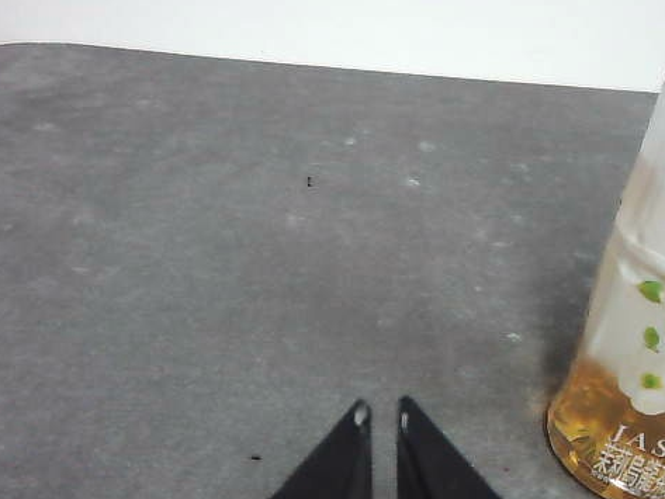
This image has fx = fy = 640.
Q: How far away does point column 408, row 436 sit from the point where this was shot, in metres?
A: 0.102m.
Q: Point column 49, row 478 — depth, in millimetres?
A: 243mm or so.
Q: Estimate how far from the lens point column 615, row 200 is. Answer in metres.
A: 0.463m or so.
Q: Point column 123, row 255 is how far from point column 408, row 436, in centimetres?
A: My estimate is 29.7cm.
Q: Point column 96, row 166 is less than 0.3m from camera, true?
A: No.
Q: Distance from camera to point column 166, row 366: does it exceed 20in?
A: No.
